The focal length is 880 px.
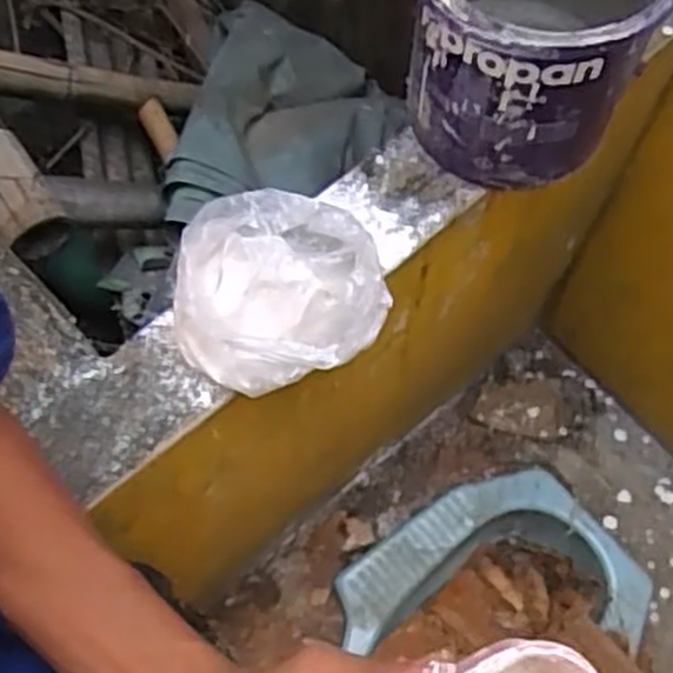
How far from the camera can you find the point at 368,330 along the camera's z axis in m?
0.650

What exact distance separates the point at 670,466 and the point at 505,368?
29.5 cm

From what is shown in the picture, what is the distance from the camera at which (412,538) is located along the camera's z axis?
1321 millimetres

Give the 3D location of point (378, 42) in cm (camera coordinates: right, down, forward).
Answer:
(6.1, -43.9, 133.0)

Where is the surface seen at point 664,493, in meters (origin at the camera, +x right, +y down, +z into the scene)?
(0.509, 0.246, 1.389)

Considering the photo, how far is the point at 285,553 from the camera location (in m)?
1.335

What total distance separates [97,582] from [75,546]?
0.020m

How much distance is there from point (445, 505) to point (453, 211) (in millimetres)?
682

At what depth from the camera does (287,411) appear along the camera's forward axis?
82.3 centimetres

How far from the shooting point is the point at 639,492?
1.383 metres

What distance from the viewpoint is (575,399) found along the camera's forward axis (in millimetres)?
1436

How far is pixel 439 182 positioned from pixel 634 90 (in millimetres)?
311

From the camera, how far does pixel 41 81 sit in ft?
3.568

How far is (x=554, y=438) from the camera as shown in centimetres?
140.6

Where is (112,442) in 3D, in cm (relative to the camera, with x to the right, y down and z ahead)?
(-17.3, 8.2, 67.1)

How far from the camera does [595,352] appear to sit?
4.571 feet
